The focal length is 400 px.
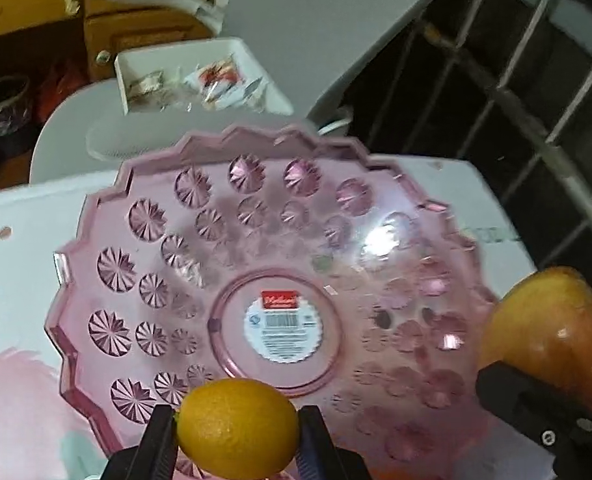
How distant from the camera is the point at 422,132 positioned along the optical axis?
0.718 meters

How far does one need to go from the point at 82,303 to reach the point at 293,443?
15.0cm

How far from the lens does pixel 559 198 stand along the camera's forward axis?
1.493ft

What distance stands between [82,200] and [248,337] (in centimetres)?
18.6

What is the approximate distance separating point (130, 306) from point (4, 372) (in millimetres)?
107

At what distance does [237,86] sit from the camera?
2.262ft

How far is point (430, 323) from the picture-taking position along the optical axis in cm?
26.4

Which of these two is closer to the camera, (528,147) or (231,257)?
(231,257)

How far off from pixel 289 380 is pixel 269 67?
20.91 inches

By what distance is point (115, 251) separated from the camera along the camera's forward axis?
0.228 metres

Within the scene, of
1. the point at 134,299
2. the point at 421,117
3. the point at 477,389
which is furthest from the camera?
the point at 421,117

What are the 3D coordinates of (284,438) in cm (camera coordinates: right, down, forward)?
(-0.2, 5.3, 9.8)

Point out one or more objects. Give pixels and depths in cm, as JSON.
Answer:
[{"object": "pink cut-pattern plastic plate", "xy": [168, 241], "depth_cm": 26.2}, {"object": "red-yellow apple", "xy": [551, 332], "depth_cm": 11.7}, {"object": "small yellow-orange citrus fruit", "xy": [237, 429], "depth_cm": 9.4}]

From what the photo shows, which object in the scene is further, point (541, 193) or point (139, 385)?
point (541, 193)

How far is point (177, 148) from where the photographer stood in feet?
0.873

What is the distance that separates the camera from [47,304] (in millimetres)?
243

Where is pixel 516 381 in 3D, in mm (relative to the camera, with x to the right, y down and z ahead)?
(77, 43, 116)

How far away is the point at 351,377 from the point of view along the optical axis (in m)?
0.257
